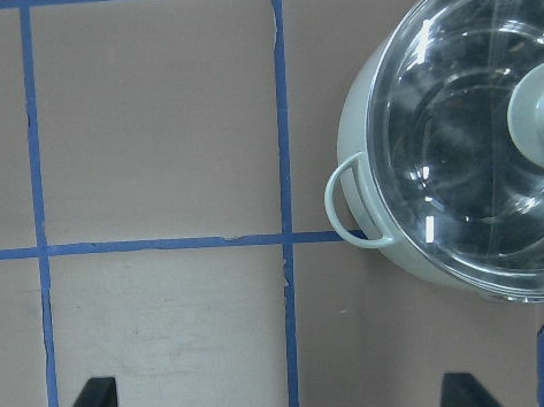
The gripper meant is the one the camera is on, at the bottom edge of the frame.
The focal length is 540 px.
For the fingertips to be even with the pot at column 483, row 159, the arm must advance 30.7 centimeters.
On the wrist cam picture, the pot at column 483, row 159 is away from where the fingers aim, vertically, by 6.1 centimeters up.
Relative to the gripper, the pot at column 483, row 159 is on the right.
